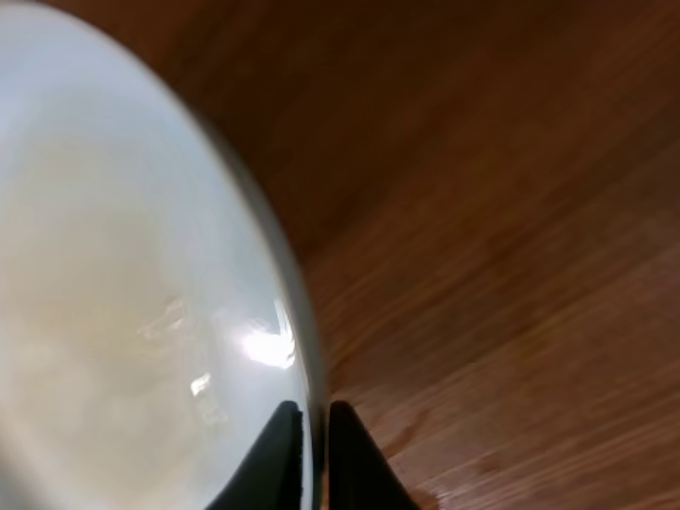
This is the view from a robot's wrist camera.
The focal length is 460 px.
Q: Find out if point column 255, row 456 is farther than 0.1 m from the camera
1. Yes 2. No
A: 2.
